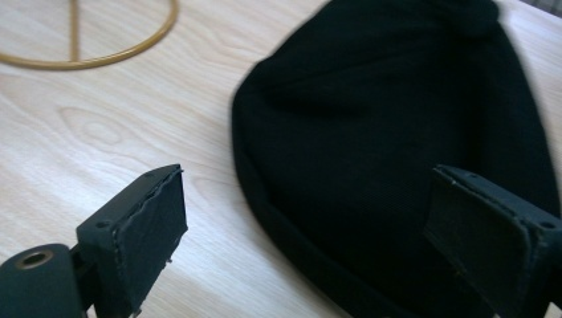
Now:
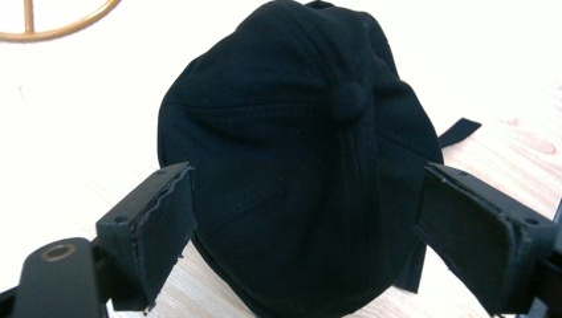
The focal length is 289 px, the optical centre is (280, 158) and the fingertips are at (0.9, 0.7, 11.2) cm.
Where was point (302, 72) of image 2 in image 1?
[408, 19]
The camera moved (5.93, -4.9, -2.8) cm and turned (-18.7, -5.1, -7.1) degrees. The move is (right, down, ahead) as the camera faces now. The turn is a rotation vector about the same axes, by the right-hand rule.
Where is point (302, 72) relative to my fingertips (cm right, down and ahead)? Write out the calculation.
In image 1: (408, 19)
Lens distortion: small
Corrected for the turn = (408, 19) rotated by (18.7, 5.1, 7.1) degrees = (508, -111)
Shift in x = 508 − 302 = 206 px
Pixels from centre = 508 − 280 = 228 px
Depth = (focal length × move right − pixels from centre × move ahead) / shift = (289 × 5.93 − 228 × (-2.8)) / 206 = (1713.77 − (-638.4)) / 206 = 2352.17 / 206 = 11.4 cm
Right of the camera = (x − centre x) × depth / focal length = (302 − 280) × 11.4 / 289 = 0.9 cm
Down from the camera = (y − centre y) × depth / focal length = (72 − 158) × 11.4 / 289 = -3.4 cm
Offset = (right, down, depth) − fingertips = (0.9, -3.4, 11.4) − (0.9, 0.7, 11.2) = (0.0, -4.1, 0.2) cm
Is that point where the fingertips would close? no
